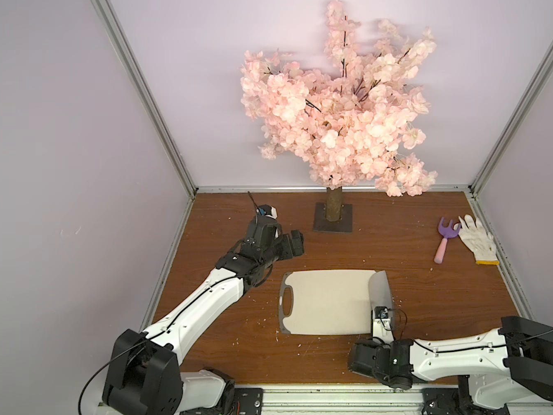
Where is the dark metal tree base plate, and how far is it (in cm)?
(321, 222), 112.5 cm
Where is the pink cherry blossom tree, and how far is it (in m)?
(354, 119), 0.659 m
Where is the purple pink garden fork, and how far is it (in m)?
(449, 231), 1.075 m
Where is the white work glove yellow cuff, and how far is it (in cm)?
(483, 244), 105.4 cm
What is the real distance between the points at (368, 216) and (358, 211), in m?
0.045
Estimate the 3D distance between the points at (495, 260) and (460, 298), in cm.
20.1
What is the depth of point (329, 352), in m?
0.840
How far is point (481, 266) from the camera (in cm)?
100.4
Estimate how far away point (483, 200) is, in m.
1.242
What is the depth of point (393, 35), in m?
0.736
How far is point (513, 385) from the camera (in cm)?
51.5
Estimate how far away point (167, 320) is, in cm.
46.6
